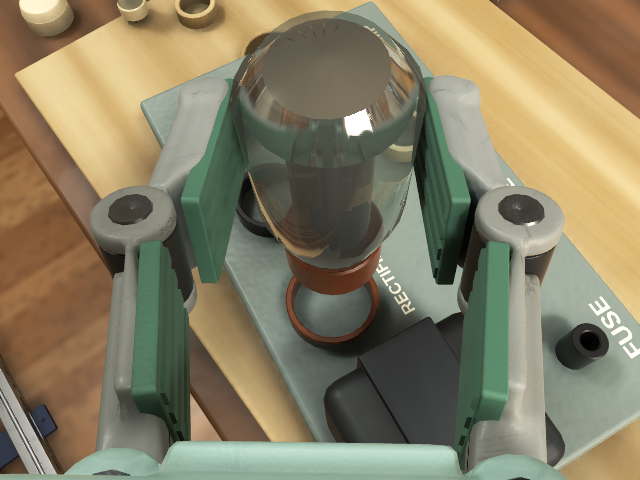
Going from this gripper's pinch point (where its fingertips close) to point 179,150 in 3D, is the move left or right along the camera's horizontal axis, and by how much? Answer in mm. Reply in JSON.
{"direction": "left", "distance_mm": 30}

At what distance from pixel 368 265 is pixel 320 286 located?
0.018 metres

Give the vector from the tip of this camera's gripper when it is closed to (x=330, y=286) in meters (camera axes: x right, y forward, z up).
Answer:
(0.002, 0.060, -0.036)

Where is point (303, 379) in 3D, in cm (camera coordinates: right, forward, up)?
(-0.7, 25.1, -6.0)

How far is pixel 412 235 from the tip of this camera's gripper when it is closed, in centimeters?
15.0

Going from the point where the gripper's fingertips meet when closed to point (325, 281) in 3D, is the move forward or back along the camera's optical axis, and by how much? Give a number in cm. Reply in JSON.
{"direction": "forward", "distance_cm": 5.7}

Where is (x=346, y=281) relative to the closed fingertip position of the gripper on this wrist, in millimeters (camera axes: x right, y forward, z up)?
(7, 58, -34)

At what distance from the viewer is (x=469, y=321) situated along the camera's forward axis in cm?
10.2

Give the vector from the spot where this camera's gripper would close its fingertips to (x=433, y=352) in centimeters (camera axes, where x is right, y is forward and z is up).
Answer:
(3.6, 5.9, -5.7)

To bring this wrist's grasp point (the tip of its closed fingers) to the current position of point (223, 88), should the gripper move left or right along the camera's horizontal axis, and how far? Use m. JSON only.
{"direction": "left", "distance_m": 0.024}

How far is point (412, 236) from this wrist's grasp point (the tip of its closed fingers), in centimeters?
15.0

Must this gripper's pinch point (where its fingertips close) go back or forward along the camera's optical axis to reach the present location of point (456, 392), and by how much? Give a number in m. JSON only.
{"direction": "forward", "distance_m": 0.053}

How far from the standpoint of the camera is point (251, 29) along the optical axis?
39.7 centimetres

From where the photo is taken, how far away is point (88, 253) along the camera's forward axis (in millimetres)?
1316

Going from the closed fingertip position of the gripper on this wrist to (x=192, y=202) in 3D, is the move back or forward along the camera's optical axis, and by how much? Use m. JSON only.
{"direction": "back", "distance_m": 0.028}

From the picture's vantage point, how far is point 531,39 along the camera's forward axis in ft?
1.265

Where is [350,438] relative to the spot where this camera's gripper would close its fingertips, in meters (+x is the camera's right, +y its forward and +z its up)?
(0.008, 0.052, -0.084)

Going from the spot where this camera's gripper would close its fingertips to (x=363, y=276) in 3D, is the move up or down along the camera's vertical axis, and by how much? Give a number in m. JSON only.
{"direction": "down", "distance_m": 0.032}

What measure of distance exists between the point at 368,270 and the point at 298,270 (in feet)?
0.077
